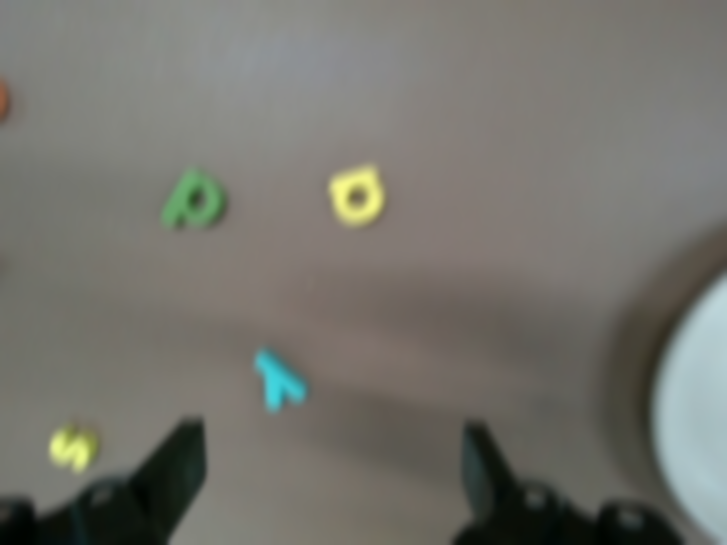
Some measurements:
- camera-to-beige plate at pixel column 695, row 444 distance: 9.5 in
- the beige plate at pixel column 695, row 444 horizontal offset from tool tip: Right by 7.6 in
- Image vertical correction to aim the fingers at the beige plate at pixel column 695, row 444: Down
